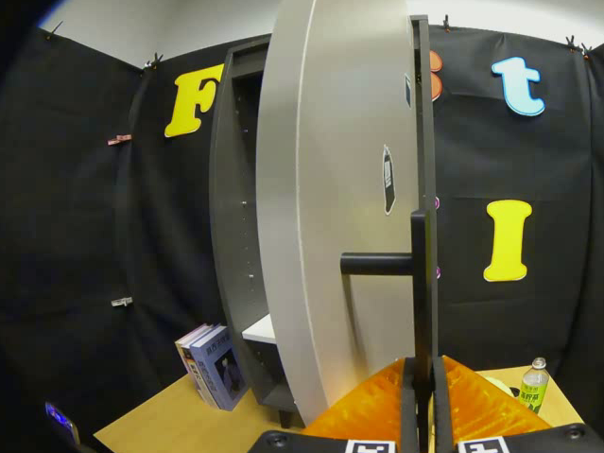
- The white shelf at (261, 329) is how far from the camera in cm?
- Along the camera's viewing axis, the white shelf at (261, 329) is 57.8 centimeters out.
- The small plastic bottle at (534, 386) is how far from the camera in cm?
- Along the camera's viewing axis, the small plastic bottle at (534, 386) is 41.0 centimeters out.
- The spot at pixel (214, 205) is how far from the camera in cm?
- Along the camera's viewing axis, the spot at pixel (214, 205) is 51.5 centimeters out.
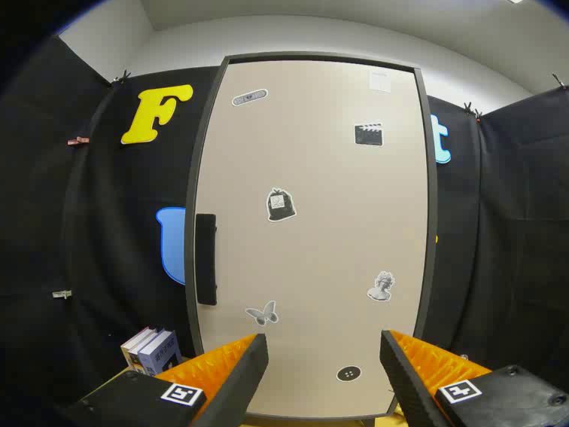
- The grey bust at (381, 286) is how far from the camera in cm?
- Along the camera's viewing axis, the grey bust at (381, 286) is 33.5 centimeters out.
- The black vertical bar handle at (205, 259) is how far from the camera in cm?
- Along the camera's viewing axis, the black vertical bar handle at (205, 259) is 36.2 centimeters out.
- The pale butterfly at (262, 314) is how far from the camera in cm?
- Along the camera's viewing axis, the pale butterfly at (262, 314) is 35.1 centimeters out.
